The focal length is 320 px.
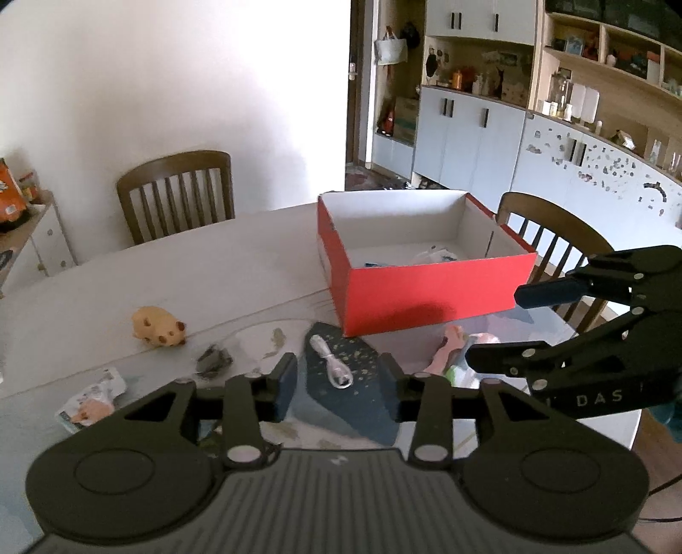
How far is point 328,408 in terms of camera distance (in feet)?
1.069

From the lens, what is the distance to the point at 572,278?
17.8cm

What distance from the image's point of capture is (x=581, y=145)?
52.17 inches

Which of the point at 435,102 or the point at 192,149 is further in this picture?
the point at 435,102

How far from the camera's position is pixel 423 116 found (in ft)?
7.752

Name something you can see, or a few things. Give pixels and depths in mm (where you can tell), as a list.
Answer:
- white snack packet [92, 396]: 284 mm
- white blueberry packet [434, 257]
- coiled white cable [333, 367]
- pink packet [447, 349]: 363 mm
- red box [431, 298]: 394 mm
- dark crumpled wrapper [213, 360]: 333 mm

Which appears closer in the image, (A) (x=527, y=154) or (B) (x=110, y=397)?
(B) (x=110, y=397)

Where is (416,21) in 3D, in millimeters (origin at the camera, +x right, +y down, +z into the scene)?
(752, -2516, 2204)

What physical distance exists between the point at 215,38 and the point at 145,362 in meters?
1.131

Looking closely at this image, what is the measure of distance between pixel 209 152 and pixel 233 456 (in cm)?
121.9

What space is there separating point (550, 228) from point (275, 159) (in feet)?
3.589

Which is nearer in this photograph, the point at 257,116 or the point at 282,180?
the point at 257,116

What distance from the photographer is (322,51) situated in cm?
106.7

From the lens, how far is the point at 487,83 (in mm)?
1984

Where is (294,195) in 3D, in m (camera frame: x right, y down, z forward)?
(-0.202, -0.410, 1.437)

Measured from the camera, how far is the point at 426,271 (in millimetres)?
359

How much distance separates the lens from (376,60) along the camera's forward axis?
253.3 centimetres

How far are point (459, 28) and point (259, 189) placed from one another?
1956 mm
